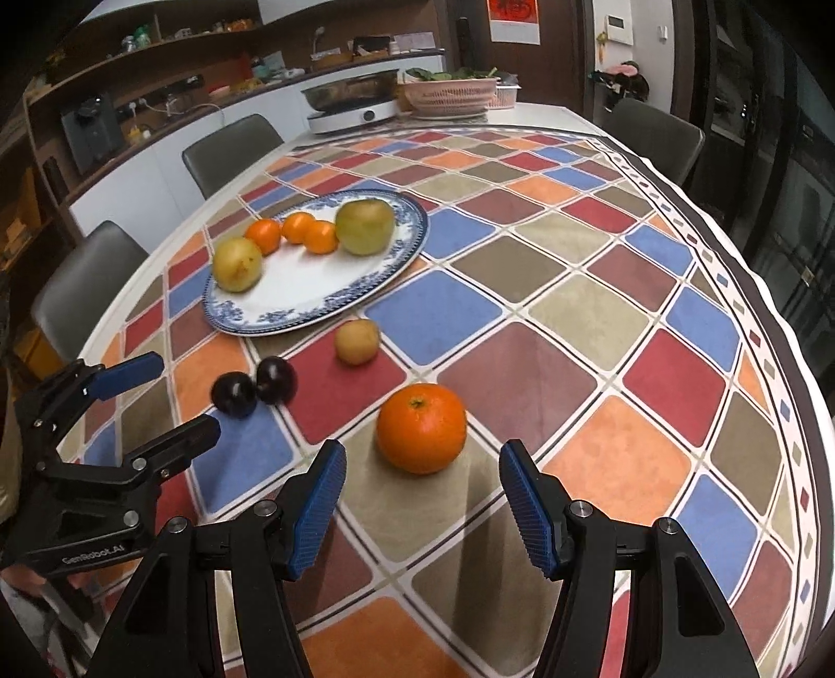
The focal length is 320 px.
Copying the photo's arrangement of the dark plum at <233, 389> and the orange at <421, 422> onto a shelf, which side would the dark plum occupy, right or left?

left

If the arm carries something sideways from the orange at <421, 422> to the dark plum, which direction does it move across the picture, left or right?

left

